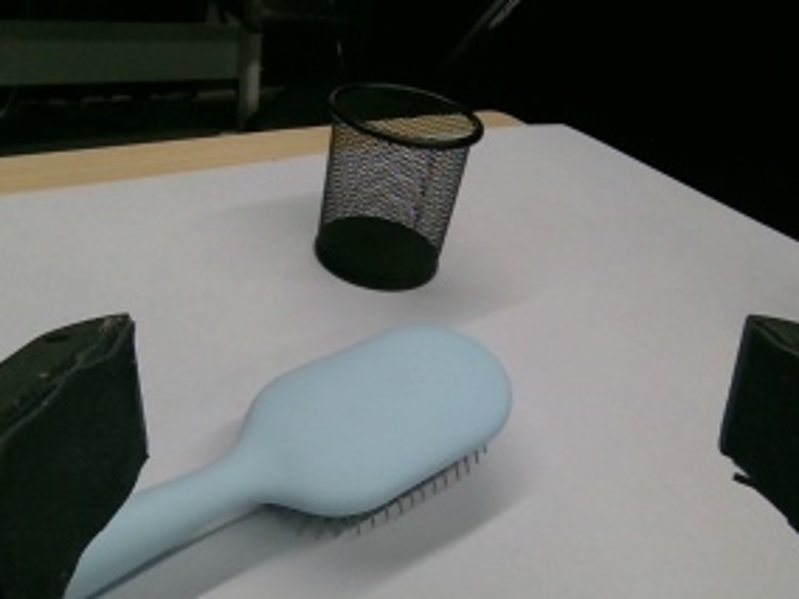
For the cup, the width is 75 mm.
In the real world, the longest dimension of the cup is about 126 mm.
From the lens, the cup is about 333 mm away.
